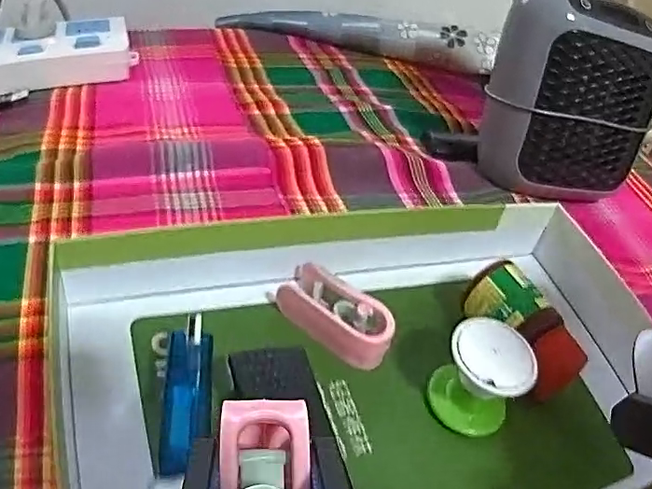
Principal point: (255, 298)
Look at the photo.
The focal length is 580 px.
(1) Where would the white power strip be in the camera's coordinate system (x right, y down, z forward)? Give x, y, z in mm.
Solution: (-118, -177, 353)
(2) Report x, y, z in mm for the pink clip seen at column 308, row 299, relative to the camera, with axes x right, y down, z forward.
Solution: (19, -3, 216)
